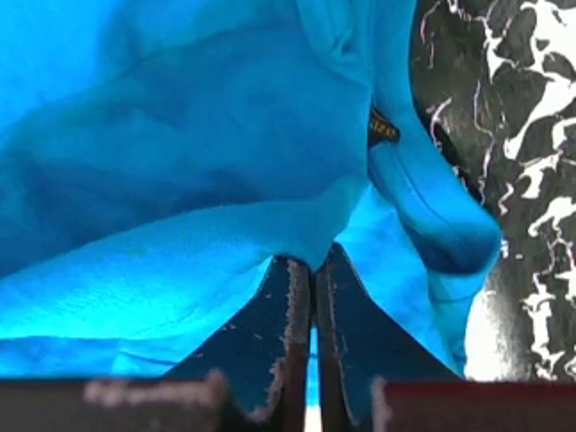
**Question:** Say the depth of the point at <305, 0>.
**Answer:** approximately 19.1 centimeters

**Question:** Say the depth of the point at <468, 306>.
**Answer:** approximately 27.0 centimeters

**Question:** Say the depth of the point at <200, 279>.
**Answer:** approximately 19.5 centimeters

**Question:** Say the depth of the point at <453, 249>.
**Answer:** approximately 25.3 centimeters

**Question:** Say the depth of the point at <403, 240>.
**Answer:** approximately 23.5 centimeters

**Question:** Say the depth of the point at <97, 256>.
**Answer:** approximately 20.9 centimeters

